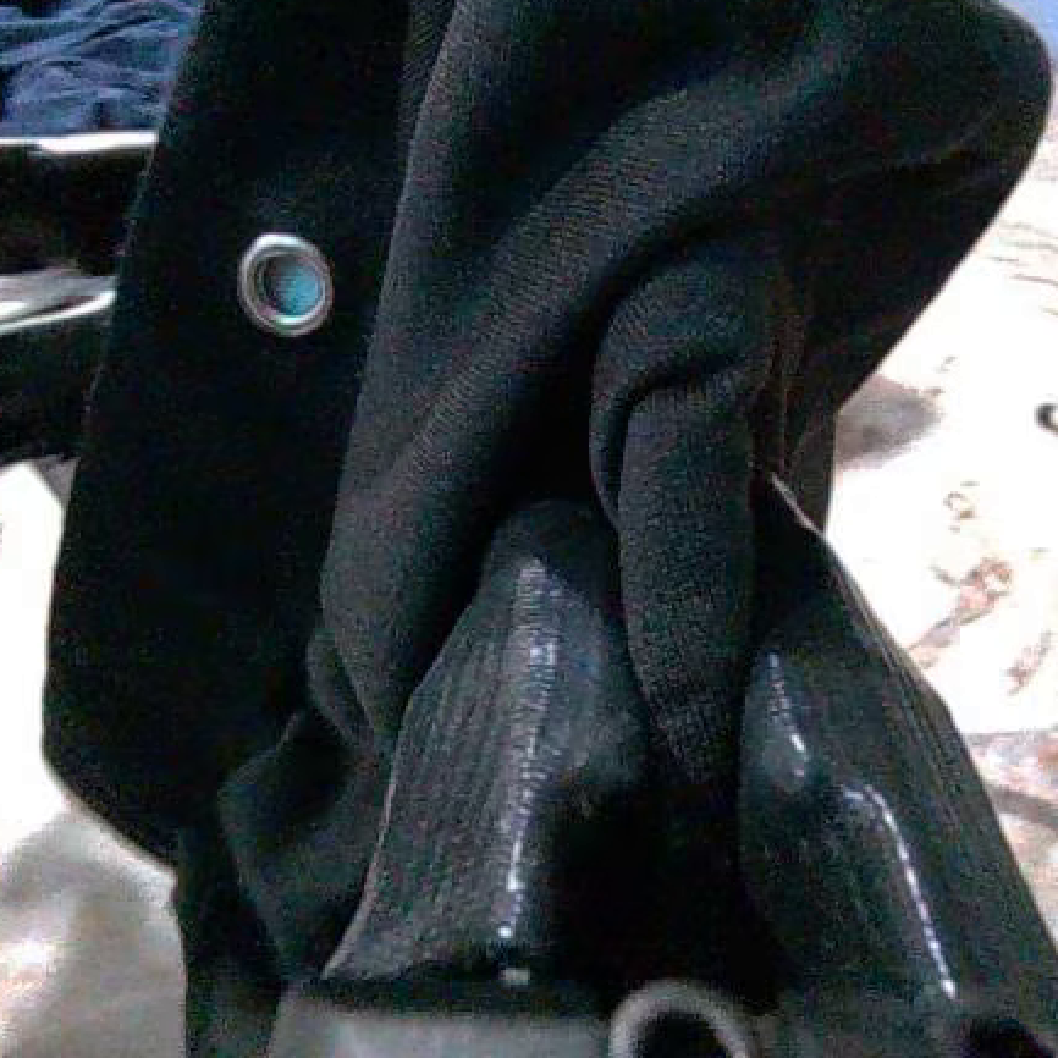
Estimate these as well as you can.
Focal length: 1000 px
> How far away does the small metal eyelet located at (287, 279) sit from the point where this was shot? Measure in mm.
Somewhere near 117 mm.
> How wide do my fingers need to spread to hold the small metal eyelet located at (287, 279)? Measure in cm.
It measures about 1 cm.
